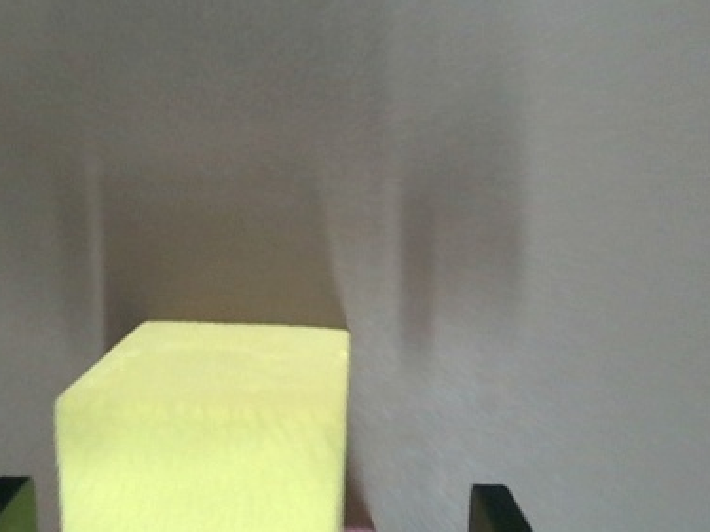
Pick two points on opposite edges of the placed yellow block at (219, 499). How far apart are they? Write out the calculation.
Physical size ≈ 5.3 cm
Endpoints: (62, 493), (340, 504)
Size in the image = sqrt((340 - 62)^2 + (504 - 493)^2) = 278 px
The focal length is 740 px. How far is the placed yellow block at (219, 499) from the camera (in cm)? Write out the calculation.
Distance = focal length * physical size / size in the image = 740 * 5.3 / 278 = 14.1 cm
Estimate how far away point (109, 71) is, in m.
0.203
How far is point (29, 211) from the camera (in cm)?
21.1
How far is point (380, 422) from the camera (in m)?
0.212
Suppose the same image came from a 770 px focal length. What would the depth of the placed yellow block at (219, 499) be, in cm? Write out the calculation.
Distance = focal length * physical size / size in the image = 770 * 5.3 / 278 = 14.7 cm
